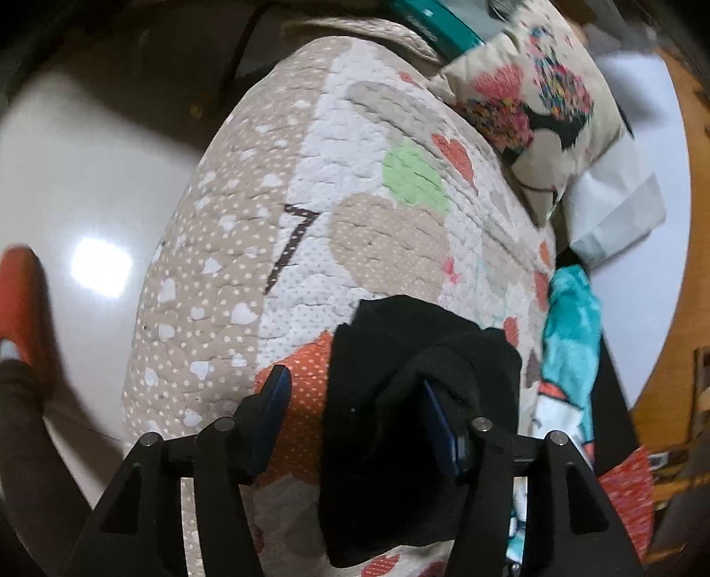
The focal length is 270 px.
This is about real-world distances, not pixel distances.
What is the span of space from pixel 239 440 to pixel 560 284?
0.591m

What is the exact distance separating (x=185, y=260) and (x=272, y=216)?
65 mm

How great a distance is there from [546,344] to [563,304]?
0.088 metres

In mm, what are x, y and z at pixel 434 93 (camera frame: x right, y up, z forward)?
(119, 303, 308)

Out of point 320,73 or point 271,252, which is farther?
point 320,73

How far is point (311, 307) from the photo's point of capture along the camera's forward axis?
0.165 metres

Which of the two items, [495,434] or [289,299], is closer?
[495,434]

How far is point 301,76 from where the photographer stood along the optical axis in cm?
20.2

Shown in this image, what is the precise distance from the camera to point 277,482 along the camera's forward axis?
0.436 feet

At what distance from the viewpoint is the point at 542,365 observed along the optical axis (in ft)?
1.362

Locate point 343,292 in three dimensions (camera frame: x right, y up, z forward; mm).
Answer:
(-7, 4, 176)

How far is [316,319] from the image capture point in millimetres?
165

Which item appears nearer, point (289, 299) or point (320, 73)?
point (289, 299)

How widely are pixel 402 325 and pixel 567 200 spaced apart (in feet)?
2.137

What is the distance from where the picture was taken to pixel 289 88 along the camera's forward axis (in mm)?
196

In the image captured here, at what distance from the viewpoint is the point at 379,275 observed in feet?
0.634

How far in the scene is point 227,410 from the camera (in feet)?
0.442

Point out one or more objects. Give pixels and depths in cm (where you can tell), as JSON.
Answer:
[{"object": "heart-patterned quilt", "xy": [355, 248], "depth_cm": 18.6}, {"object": "pants", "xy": [412, 412]}, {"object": "pale floor", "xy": [89, 177]}]
